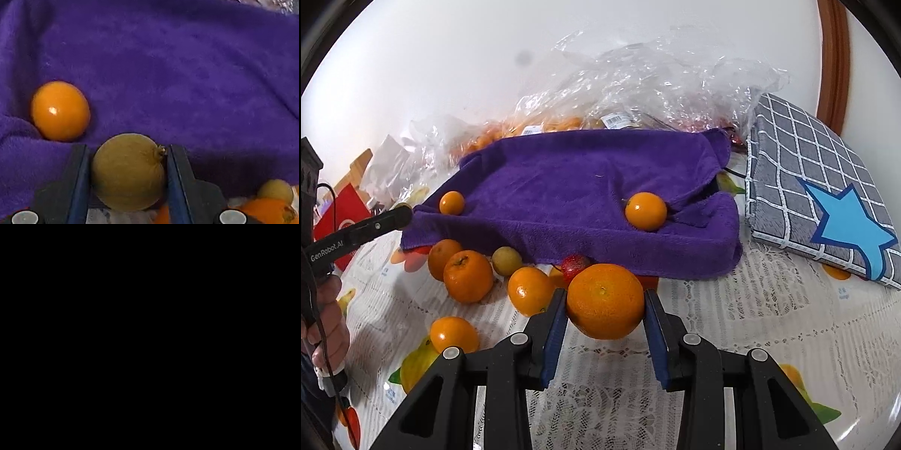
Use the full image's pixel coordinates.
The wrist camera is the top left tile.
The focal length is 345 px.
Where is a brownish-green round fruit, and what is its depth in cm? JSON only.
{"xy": [128, 172], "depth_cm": 11.1}
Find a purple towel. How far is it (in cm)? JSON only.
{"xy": [166, 59], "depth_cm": 29.6}
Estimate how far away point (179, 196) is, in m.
0.090
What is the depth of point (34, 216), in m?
0.078
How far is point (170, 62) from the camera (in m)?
0.294
